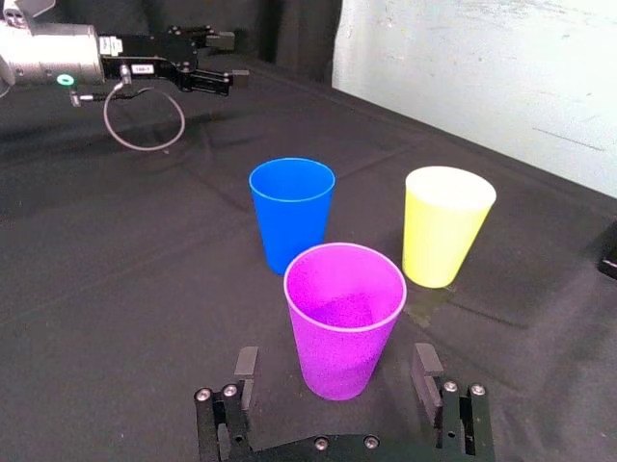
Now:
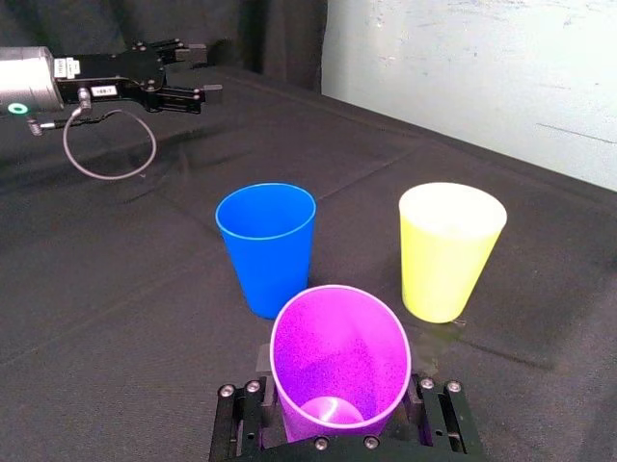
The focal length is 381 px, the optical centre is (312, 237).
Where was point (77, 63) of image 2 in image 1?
[120, 41]
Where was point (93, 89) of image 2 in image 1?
[133, 67]
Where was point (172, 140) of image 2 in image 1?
[192, 120]
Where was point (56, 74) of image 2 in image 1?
[101, 51]
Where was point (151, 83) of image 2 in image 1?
[186, 65]
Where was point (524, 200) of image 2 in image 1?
[515, 193]
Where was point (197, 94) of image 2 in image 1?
[226, 78]
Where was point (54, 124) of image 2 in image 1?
[92, 97]
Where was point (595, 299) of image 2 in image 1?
[567, 277]
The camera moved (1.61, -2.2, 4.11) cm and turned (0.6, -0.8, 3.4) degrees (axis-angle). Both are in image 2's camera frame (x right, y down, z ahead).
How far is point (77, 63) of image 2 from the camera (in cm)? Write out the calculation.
Match in image 1: (120, 41)
Lens distortion: small
With the camera's turn undone = (120, 41) rotated by (-0.6, 0.8, -3.4) degrees = (117, 59)
Parallax in x = 117 − 77 = 40 px
Pixels from centre = 117 − 312 = -195 px
Depth = (focal length × move right − pixels from centre × move ahead) / parallax = (381 × 1.61 − (-195) × 4.11) / 40 = (613.41 − (-801.45)) / 40 = 1414.86 / 40 = 35.4 cm
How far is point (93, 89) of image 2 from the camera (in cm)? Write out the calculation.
Match in image 1: (133, 67)
Lens distortion: small
With the camera's turn undone = (133, 67) rotated by (-0.6, 0.8, -3.4) degrees = (131, 83)
Parallax in x = 131 − 93 = 38 px
Pixels from centre = 131 − 312 = -181 px
Depth = (focal length × move right − pixels from centre × move ahead) / parallax = (381 × 1.61 − (-181) × 4.11) / 38 = (613.41 − (-743.91)) / 38 = 1357.32 / 38 = 35.7 cm
